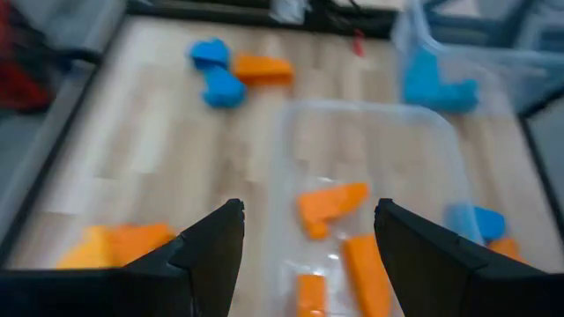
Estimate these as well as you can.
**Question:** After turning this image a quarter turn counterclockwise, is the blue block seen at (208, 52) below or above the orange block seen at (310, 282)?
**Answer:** below

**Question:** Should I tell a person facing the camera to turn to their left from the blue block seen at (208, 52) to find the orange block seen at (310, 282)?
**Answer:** yes

